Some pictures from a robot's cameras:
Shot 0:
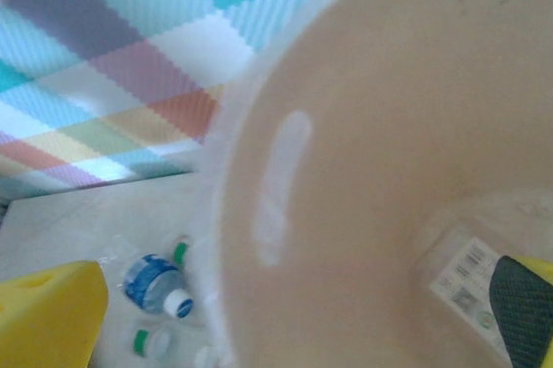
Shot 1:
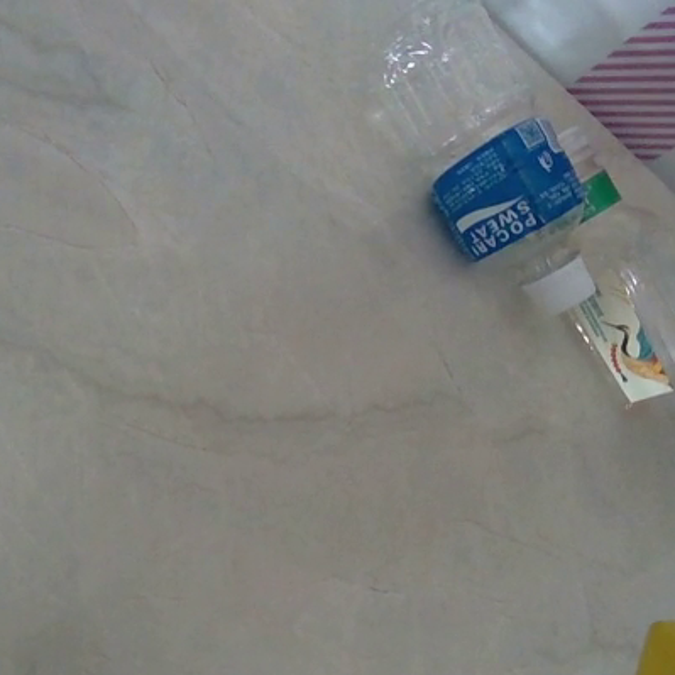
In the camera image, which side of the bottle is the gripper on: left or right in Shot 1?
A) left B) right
A)
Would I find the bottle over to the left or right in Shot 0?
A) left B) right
A)
